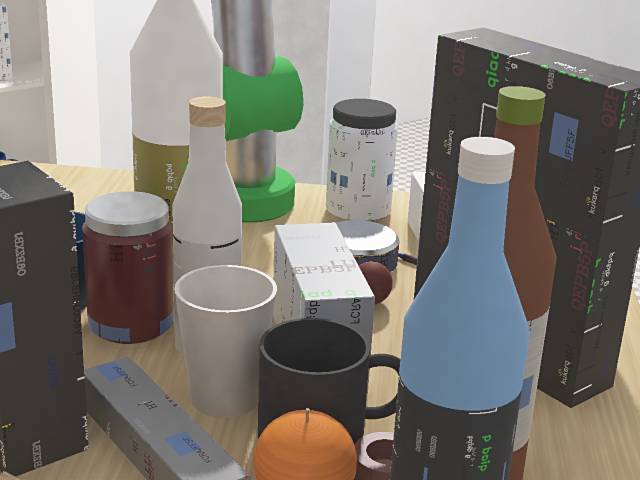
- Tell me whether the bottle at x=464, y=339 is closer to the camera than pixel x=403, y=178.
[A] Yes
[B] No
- A
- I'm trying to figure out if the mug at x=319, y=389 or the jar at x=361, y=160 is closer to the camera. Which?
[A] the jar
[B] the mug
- B
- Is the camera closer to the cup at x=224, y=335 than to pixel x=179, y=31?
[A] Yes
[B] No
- A
